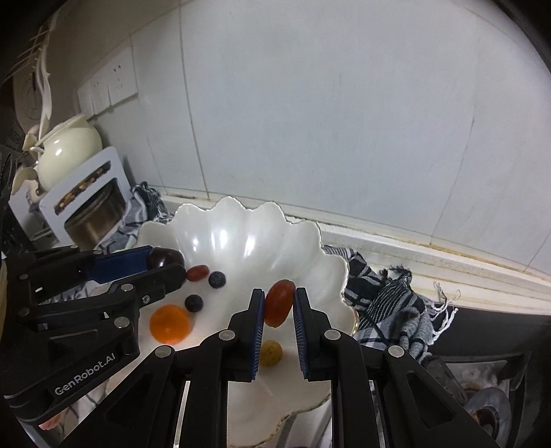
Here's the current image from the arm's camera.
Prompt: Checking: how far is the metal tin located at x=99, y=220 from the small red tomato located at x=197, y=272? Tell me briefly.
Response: It comes to 10.0 inches.

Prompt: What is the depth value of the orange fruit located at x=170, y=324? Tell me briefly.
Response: Maybe 7.2 inches.

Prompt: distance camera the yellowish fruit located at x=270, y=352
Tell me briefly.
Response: Roughly 7.0 inches.

